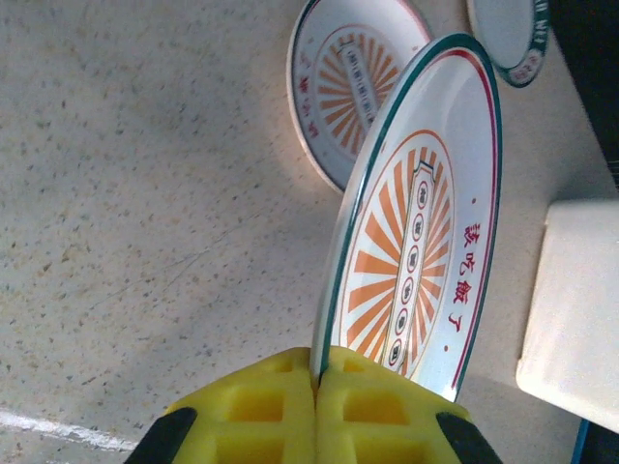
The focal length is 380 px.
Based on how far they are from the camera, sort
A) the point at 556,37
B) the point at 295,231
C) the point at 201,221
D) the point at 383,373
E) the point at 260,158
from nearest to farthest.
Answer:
the point at 383,373
the point at 201,221
the point at 260,158
the point at 295,231
the point at 556,37

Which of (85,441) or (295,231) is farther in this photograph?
(295,231)

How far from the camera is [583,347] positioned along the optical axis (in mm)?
456

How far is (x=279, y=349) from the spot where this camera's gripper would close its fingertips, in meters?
0.197

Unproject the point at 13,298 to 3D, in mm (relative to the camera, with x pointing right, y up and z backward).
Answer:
(-148, -33, -185)

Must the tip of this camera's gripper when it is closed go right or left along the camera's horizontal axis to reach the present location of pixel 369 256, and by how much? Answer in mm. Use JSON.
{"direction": "right", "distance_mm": 19}

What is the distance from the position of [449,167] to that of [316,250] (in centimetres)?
15.0

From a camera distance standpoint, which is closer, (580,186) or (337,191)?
(337,191)

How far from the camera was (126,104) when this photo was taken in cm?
21.0

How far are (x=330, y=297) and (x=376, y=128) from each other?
4.0 cm

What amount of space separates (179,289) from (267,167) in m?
0.101

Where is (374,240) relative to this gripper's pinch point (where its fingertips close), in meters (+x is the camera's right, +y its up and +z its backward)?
(0.020, 0.031, -0.031)

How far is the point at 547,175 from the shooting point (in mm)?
539

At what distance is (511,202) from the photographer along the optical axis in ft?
1.571

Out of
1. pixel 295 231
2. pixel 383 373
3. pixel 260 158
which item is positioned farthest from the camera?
pixel 295 231

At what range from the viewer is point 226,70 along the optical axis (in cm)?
24.4

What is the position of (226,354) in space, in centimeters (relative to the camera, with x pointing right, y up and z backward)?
(-5.6, -8.3, -25.4)

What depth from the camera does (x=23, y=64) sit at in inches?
7.19

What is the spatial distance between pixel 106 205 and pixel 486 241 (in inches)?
8.29

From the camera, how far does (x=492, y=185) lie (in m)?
0.197

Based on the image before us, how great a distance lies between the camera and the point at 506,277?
48.5 cm

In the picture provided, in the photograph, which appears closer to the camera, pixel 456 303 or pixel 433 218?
pixel 433 218

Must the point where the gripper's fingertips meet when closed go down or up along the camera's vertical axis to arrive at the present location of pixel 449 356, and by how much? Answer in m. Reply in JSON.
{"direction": "down", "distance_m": 0.033}

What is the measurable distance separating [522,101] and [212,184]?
43.5 cm

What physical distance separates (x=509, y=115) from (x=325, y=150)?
0.305 metres

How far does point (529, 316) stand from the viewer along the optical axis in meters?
0.523

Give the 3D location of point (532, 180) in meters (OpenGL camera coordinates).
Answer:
(0.305, 0.070, -0.512)
